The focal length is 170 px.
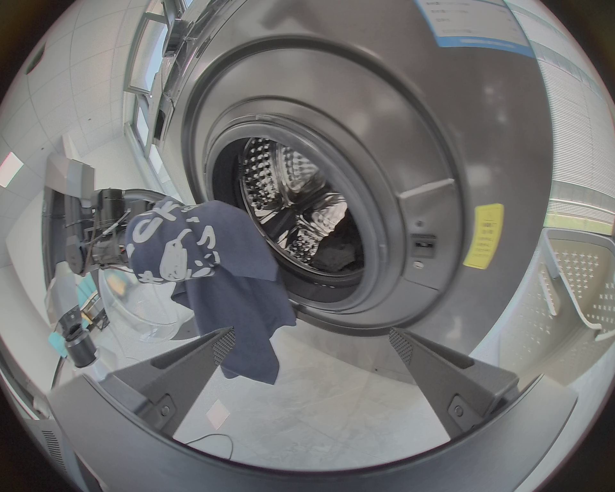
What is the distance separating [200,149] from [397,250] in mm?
311

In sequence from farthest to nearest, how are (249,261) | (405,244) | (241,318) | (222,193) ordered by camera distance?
(222,193) > (241,318) > (249,261) > (405,244)

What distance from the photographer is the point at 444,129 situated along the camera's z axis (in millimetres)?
66

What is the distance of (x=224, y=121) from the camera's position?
0.514 ft

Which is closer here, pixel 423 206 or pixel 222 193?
pixel 423 206

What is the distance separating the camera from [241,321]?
24.0 centimetres

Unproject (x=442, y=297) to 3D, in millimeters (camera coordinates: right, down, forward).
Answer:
(133, 52, 132)

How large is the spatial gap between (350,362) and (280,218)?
494 mm

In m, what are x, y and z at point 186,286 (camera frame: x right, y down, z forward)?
(-0.174, 0.059, 0.201)

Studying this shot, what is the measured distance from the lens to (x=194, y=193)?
310 mm

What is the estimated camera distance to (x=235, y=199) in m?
0.32

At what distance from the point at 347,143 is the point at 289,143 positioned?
5.2 centimetres

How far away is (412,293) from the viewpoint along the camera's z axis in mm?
158

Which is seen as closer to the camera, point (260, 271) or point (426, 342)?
point (426, 342)

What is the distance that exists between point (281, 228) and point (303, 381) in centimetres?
49.8

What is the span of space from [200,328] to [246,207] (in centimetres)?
26.1

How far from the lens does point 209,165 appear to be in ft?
0.71

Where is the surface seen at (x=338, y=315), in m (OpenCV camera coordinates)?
(0.055, 0.127, 0.286)

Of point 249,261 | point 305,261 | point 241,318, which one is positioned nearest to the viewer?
point 249,261

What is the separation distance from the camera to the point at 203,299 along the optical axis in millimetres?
210

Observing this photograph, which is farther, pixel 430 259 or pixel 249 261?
pixel 249 261

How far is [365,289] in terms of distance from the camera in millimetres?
196

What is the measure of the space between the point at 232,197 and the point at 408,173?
0.31m
